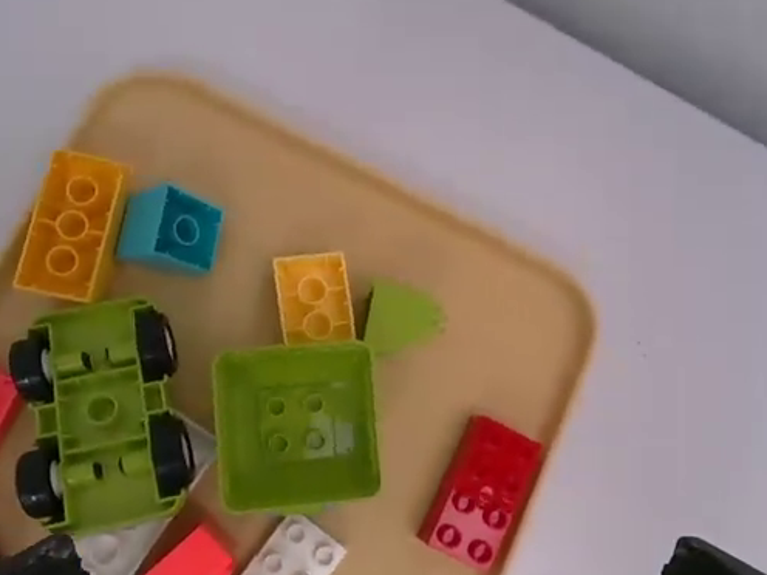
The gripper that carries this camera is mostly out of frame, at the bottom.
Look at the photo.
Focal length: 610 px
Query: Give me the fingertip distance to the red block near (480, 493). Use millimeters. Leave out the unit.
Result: 189
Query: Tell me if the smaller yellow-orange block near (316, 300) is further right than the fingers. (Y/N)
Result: N
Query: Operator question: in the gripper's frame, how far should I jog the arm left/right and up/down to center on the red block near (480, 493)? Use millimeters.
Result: right 50, then down 106
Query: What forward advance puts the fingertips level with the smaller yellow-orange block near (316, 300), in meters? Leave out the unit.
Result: 0.186
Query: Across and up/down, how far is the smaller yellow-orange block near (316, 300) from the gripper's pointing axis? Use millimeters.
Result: left 24, then down 26
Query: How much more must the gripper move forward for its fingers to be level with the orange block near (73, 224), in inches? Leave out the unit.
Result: 7.6
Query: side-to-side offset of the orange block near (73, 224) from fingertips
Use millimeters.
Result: left 130
